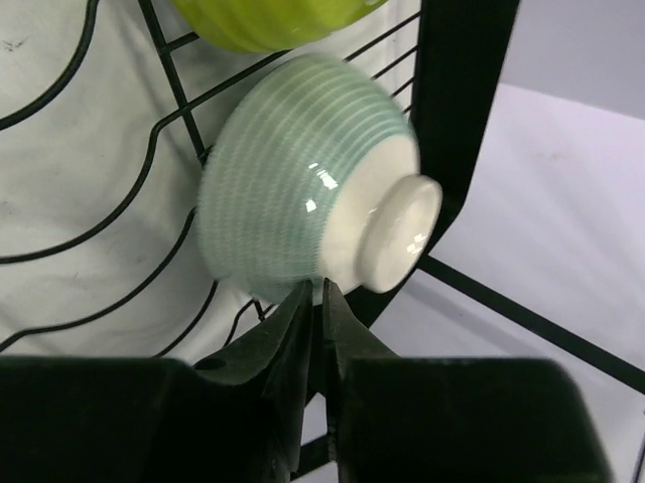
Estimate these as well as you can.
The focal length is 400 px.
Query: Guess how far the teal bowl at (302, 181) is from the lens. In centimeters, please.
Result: Approximately 13 cm.
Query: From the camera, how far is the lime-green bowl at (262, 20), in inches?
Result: Approximately 4 in.
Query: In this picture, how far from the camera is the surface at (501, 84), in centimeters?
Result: Approximately 36 cm.
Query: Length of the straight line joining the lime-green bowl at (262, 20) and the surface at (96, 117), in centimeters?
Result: Approximately 6 cm.
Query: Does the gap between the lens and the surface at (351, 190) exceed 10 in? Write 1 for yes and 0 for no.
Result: 0
